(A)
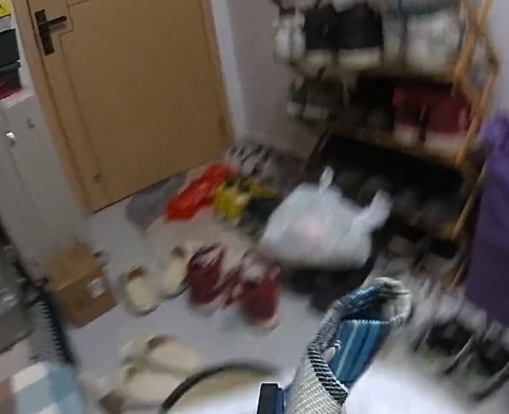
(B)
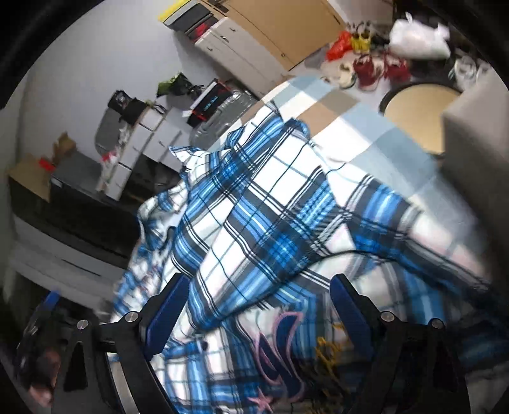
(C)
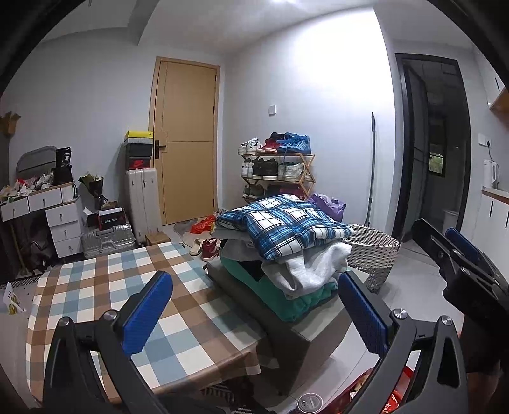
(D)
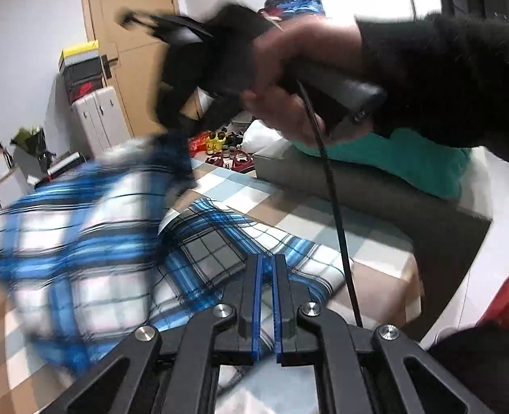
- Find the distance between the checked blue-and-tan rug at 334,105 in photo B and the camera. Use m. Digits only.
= 0.17
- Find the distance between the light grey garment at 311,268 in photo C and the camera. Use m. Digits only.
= 0.30
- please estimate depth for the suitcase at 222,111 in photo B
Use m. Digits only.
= 0.99
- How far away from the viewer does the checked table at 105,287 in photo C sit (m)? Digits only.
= 0.40
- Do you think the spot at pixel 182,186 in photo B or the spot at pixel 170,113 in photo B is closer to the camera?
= spot at pixel 182,186 in photo B
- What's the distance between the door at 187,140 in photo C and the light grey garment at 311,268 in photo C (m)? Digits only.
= 1.92
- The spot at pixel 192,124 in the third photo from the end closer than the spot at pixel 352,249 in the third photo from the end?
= No.
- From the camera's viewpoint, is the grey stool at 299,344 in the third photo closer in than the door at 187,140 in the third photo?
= Yes.
